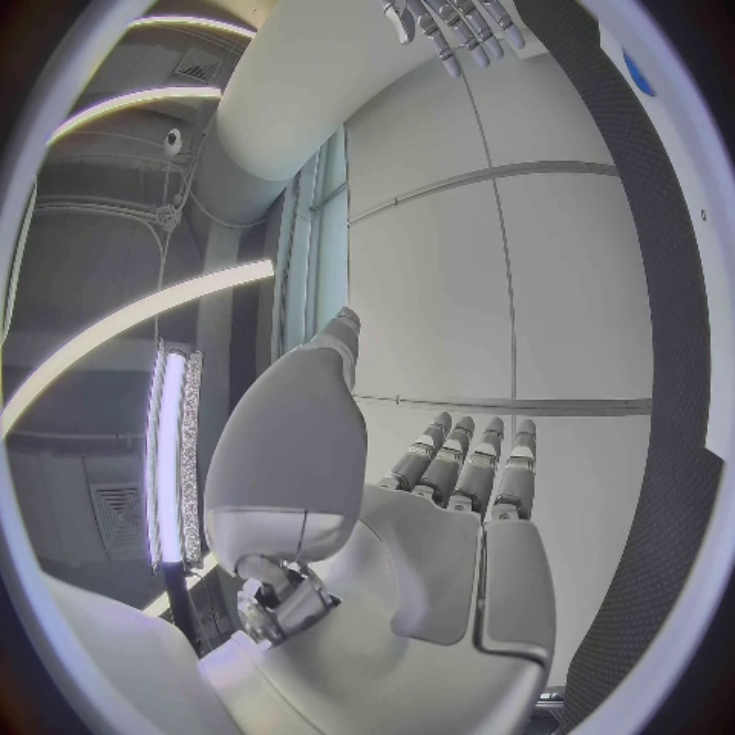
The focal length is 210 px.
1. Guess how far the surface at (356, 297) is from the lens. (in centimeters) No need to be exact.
119
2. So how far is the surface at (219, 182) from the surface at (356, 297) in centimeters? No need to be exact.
115
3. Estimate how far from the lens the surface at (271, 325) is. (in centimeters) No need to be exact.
148
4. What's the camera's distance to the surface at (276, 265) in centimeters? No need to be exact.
144
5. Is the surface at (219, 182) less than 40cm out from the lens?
no
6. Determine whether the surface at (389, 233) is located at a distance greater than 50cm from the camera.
yes
